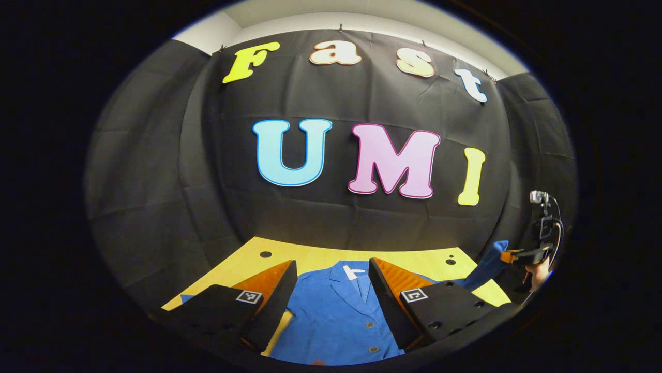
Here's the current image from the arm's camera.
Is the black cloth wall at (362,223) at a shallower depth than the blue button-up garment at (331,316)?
nope
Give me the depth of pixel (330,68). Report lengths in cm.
52.5cm
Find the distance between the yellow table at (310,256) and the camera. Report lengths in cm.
67.3cm
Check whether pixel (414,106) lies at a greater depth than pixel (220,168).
nope
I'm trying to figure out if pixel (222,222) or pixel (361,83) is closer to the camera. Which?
pixel (361,83)
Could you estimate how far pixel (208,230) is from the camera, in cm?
74.4cm
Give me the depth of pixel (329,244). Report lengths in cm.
74.3cm
